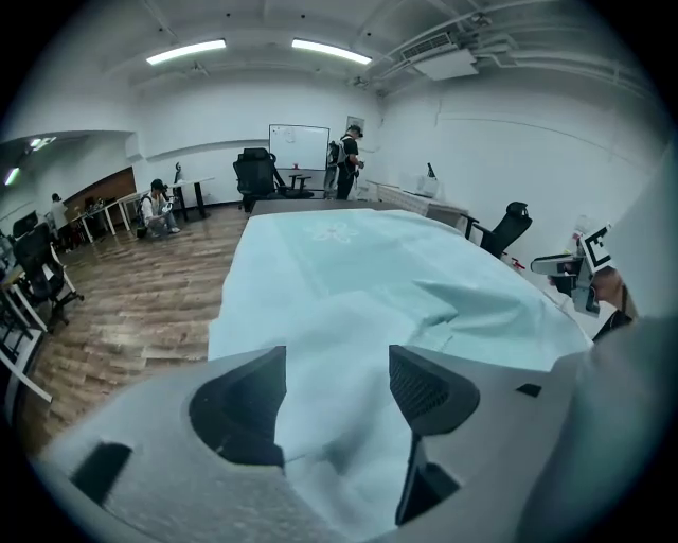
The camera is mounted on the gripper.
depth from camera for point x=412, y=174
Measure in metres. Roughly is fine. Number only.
1.8
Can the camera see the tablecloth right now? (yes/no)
yes
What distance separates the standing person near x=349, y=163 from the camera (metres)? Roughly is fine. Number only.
2.1
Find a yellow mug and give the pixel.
not found
